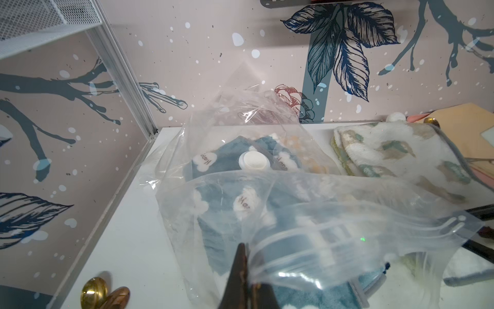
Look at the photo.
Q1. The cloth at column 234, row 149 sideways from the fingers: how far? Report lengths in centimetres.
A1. left 2.6

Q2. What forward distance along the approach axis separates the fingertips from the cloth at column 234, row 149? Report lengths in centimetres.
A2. 29.1

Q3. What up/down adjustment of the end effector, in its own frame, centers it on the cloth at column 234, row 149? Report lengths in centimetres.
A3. down 8.7

